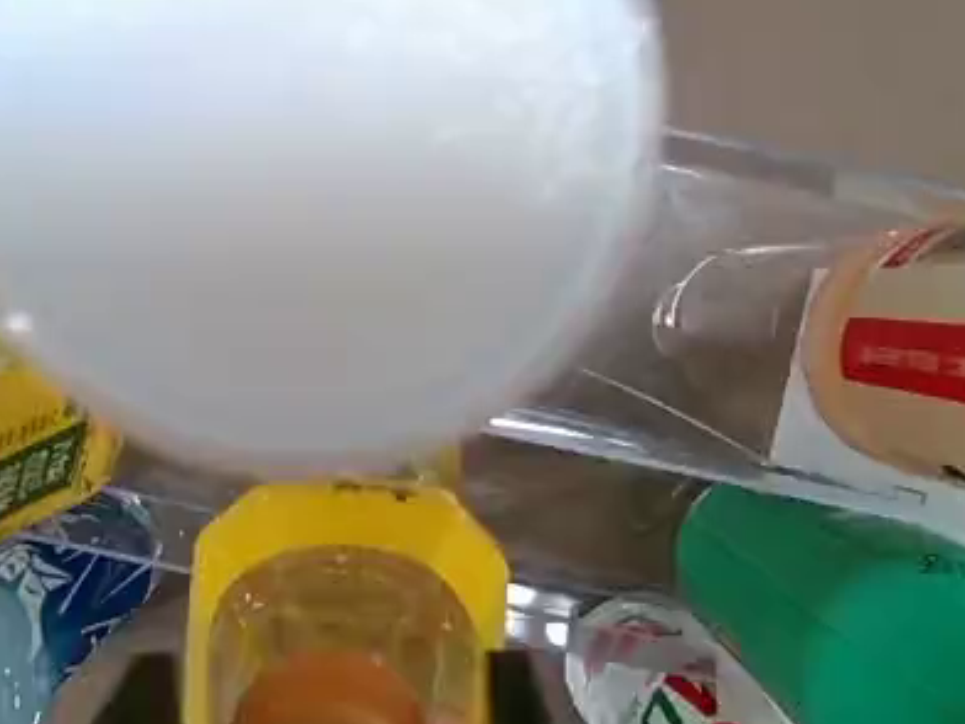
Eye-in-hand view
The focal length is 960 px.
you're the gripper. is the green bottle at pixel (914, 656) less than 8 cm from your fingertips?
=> No.
